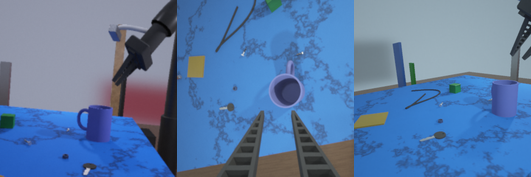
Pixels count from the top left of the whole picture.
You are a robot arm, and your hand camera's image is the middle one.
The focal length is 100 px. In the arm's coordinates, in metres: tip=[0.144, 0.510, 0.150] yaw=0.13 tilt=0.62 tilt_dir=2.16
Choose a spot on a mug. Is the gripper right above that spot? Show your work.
Mug: pixel (286, 88)
Going straight down, the gripper lands at: (288, 106)
Gap right in the image ≈ -0.023 m
Gap up in the image ≈ 0.038 m
Image right, in the arm's axes = (cos(yaw), sin(yaw)) = (cos(0.13), sin(0.13)) = (0.992, 0.130)
Image up, in the arm's axes = (-sin(yaw), cos(yaw)) = (-0.130, 0.992)
Move = gap right × image right + gap up × image up = -0.023 × (0.992, 0.130) + 0.038 × (-0.130, 0.992) = (-0.028, 0.035) m
Goal = tip + move = (0.144, 0.510) + (-0.028, 0.035) = (0.116, 0.545) m
Distance to move = √((-0.028)² + 0.035²) = 0.045 m
Lined up (within 0.02 m)? 0.045 ≥ 0.02, so no
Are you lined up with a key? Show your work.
Key: pixel (228, 107)
Going straight down, the gripper lands at: (288, 106)
Gap right in the image ≈ -0.221 m
Gap up in the image ≈ -0.019 m
Image right, in the arm's axes = (cos(yaw), sin(yaw)) = (cos(0.13), sin(0.13)) = (0.992, 0.130)
Image up, in the arm's axes = (-sin(yaw), cos(yaw)) = (-0.130, 0.992)
Move = gap right × image right + gap up × image up = -0.221 × (0.992, 0.130) + (-0.019) × (-0.130, 0.992) = (-0.217, -0.048) m
Goal = tip + move = (0.144, 0.510) + (-0.217, -0.048) = (-0.073, 0.462) m
Distance to move = √((-0.217)² + (-0.048)²) = 0.222 m
Lined up (within 0.02 m)? 0.222 ≥ 0.02, so no
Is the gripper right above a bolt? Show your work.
Bolt: pixel (243, 52)
Going straight down, the gripper lands at: (288, 106)
Gap right in the image ≈ -0.161 m
Gap up in the image ≈ 0.158 m
Image right, in the arm's axes = (cos(yaw), sin(yaw)) = (cos(0.13), sin(0.13)) = (0.992, 0.130)
Image up, in the arm's axes = (-sin(yaw), cos(yaw)) = (-0.130, 0.992)
Move = gap right × image right + gap up × image up = -0.161 × (0.992, 0.130) + 0.158 × (-0.130, 0.992) = (-0.180, 0.136) m
Goal = tip + move = (0.144, 0.510) + (-0.180, 0.136) = (-0.036, 0.646) m
Distance to move = √((-0.180)² + 0.136²) = 0.226 m
Lined up (within 0.02 m)? 0.226 ≥ 0.02, so no
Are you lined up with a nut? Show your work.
Nut: pixel (234, 87)
Going straight down, the gripper lands at: (288, 106)
Gap right in the image ≈ -0.201 m
Gap up in the image ≈ 0.045 m
Image right, in the arm's axes = (cos(yaw), sin(yaw)) = (cos(0.13), sin(0.13)) = (0.992, 0.130)
Image up, in the arm's axes = (-sin(yaw), cos(yaw)) = (-0.130, 0.992)
Move = gap right × image right + gap up × image up = -0.201 × (0.992, 0.130) + 0.045 × (-0.130, 0.992) = (-0.205, 0.019) m
Goal = tip + move = (0.144, 0.510) + (-0.205, 0.019) = (-0.061, 0.529) m
Distance to move = √((-0.205)² + 0.019²) = 0.206 m
Lined up (within 0.02 m)? 0.206 ≥ 0.02, so no
